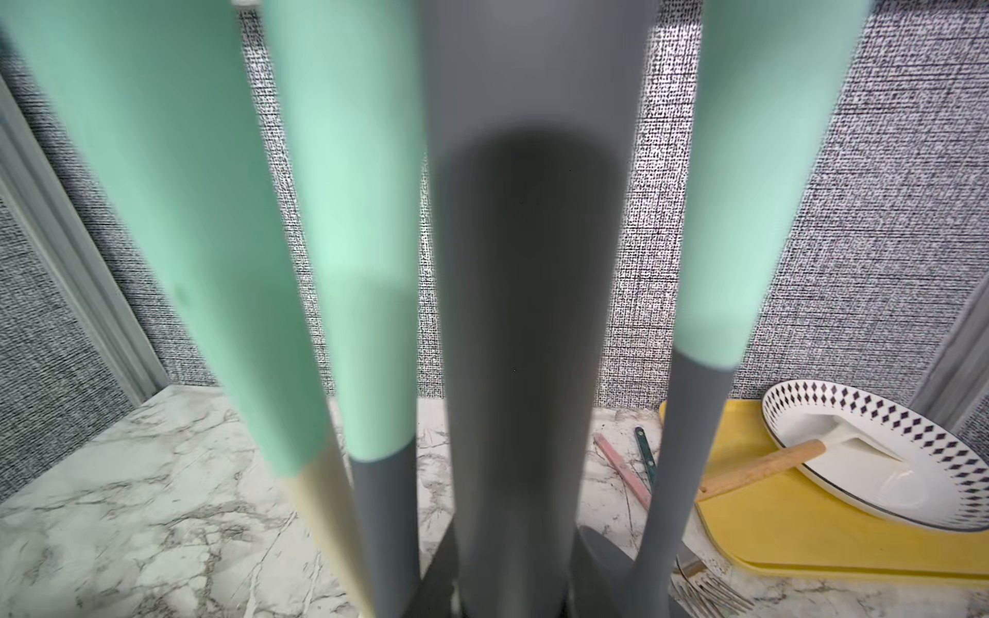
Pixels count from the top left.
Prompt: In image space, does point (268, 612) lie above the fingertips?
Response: no

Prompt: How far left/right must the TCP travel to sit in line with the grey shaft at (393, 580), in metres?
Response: 0.021 m to the left

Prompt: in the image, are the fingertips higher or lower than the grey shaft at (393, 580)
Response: higher

